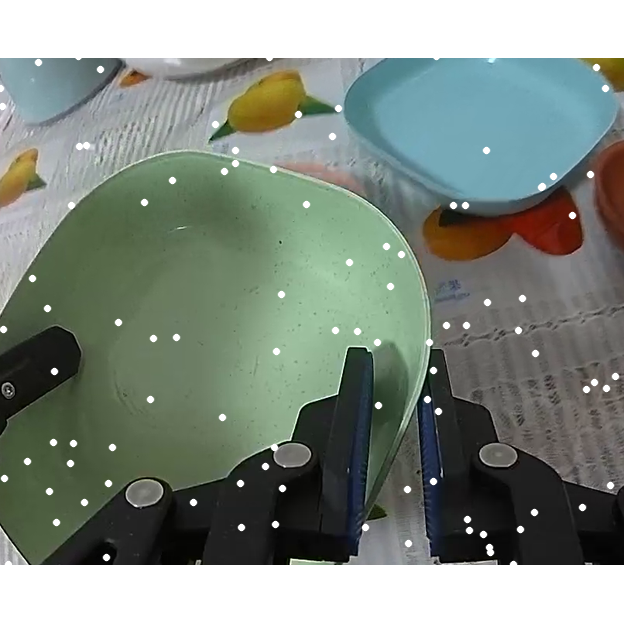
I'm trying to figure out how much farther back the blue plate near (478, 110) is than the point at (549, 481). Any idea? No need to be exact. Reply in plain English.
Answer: About 19 cm.
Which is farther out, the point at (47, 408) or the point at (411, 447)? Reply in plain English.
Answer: The point at (411, 447) is the farther one.
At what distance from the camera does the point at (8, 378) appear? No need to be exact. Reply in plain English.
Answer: The depth is 13 cm.
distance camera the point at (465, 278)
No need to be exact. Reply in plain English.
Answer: I'd estimate 22 cm.
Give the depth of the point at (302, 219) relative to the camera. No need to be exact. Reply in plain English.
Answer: I'd say 15 cm.
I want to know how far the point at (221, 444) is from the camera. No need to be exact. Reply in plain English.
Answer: It's roughly 14 cm from the lens.
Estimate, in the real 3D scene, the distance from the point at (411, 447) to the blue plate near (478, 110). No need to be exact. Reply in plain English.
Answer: I'd say 20 cm.
